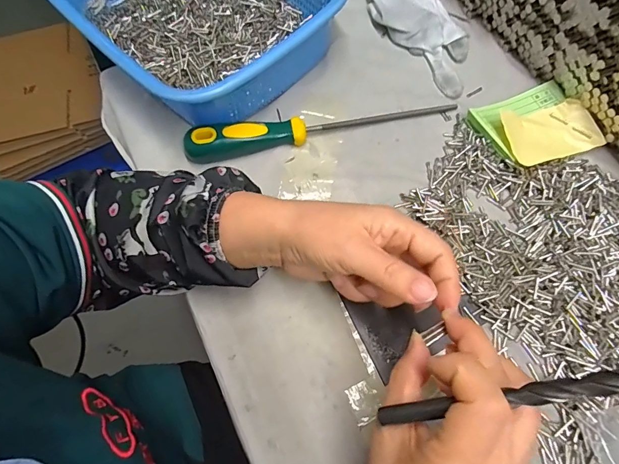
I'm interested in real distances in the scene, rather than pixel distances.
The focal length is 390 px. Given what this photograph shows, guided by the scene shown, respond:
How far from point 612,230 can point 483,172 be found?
0.349ft

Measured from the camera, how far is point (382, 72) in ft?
1.282

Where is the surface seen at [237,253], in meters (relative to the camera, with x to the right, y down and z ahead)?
(-0.049, 0.015, 0.267)

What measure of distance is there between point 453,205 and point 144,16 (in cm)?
36.4

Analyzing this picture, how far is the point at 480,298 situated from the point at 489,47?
26.6cm

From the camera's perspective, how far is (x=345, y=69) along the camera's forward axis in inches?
15.43

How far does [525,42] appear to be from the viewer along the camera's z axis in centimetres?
36.9

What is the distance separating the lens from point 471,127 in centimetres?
35.4

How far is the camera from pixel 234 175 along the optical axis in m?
0.298

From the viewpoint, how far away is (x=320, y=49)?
0.381 meters

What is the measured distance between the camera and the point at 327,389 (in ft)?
0.923

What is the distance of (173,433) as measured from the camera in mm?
360

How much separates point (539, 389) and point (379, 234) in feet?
0.366

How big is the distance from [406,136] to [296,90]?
118 mm

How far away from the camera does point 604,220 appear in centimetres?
30.4

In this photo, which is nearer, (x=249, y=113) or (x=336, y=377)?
(x=336, y=377)

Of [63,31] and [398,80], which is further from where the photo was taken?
[63,31]

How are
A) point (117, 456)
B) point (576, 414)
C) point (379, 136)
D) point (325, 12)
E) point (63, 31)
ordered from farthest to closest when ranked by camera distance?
point (63, 31)
point (379, 136)
point (325, 12)
point (576, 414)
point (117, 456)

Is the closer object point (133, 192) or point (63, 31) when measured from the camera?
point (133, 192)

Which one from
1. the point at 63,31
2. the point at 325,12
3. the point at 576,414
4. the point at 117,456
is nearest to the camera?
the point at 117,456

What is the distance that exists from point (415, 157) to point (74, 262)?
0.931ft

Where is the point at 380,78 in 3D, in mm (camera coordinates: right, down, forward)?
(71, -154, 388)

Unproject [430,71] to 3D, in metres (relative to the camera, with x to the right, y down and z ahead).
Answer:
(0.120, -0.159, 0.381)
